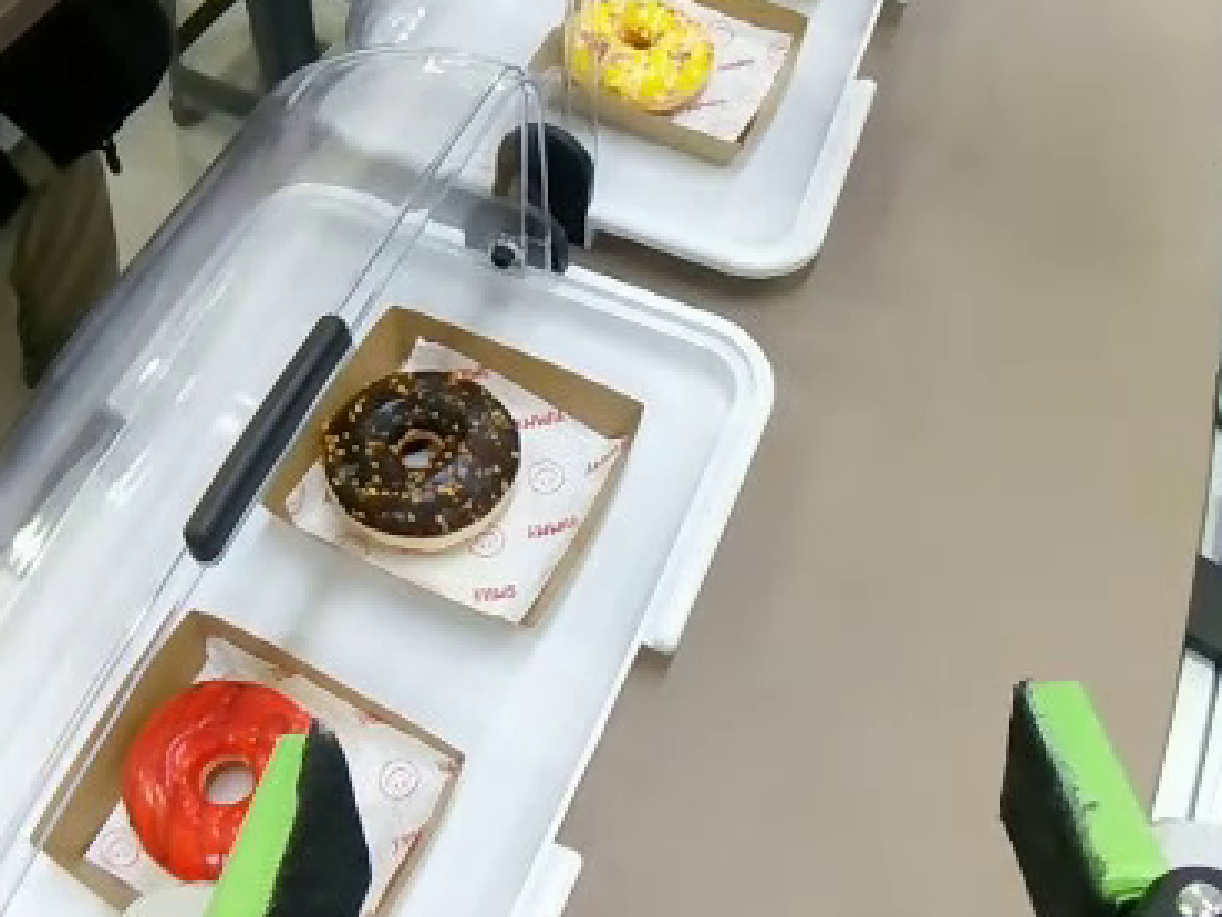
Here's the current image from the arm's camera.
Query: Determine whether the chocolate donut at (423, 453) is down or up from the red donut at (217, 725) in the image.
Result: up
Query: Is the width of the chocolate donut at (423, 453) smaller than 6 cm?
Result: No
Query: Going by the photo, to move the red donut at (217, 725) to where the chocolate donut at (423, 453) is, would you go right or left?
Result: right
